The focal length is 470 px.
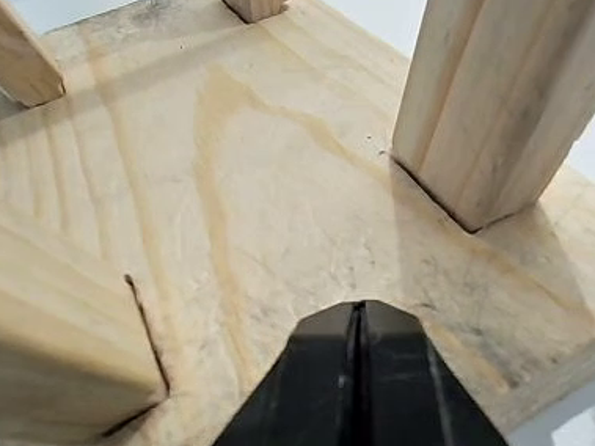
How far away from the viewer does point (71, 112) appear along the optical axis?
7.65 inches

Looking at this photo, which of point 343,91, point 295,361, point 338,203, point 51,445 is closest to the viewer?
point 295,361

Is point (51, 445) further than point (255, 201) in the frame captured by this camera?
No

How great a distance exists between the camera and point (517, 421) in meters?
0.100

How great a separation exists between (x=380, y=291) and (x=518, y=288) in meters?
0.032

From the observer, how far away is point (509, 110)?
0.333 ft

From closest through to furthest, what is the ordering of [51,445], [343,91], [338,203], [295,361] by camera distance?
[295,361], [51,445], [338,203], [343,91]

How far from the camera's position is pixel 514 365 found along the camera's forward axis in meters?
0.089

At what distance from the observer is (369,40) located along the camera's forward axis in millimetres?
197

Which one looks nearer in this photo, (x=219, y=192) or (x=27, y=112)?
(x=219, y=192)

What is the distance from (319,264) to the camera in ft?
0.382

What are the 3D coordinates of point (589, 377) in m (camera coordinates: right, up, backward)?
(0.070, -0.037, -0.103)

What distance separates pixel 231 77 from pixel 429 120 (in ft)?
0.301

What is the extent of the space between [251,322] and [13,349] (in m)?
0.046

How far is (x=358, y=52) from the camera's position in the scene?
191mm

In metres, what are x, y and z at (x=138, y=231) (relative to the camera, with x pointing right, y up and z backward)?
(-0.043, -0.003, -0.139)

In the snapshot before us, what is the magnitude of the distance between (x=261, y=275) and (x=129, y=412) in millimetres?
42

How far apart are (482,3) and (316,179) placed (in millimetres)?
61

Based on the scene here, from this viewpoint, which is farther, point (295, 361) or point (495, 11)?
point (495, 11)

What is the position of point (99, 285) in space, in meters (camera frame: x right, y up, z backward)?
(-0.044, -0.014, -0.111)

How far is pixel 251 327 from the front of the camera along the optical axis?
0.353 feet

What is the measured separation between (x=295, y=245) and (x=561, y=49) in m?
0.071

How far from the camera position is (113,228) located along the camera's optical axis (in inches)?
5.57
